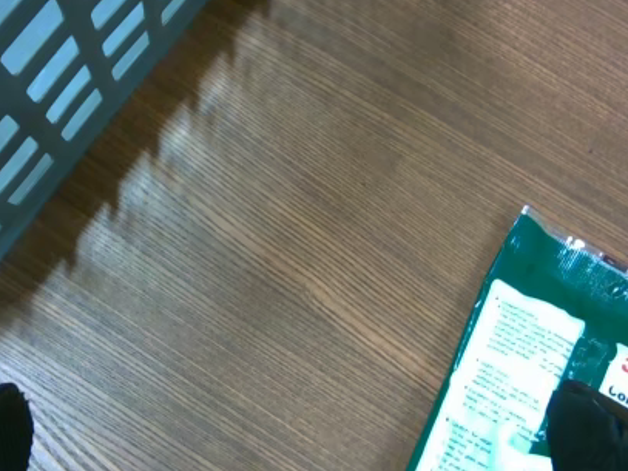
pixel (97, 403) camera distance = 9.8 inches
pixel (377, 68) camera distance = 11.9 inches
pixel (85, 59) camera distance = 7.8 inches
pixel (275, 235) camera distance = 10.8 inches
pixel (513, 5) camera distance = 12.7 inches
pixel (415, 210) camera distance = 11.3 inches
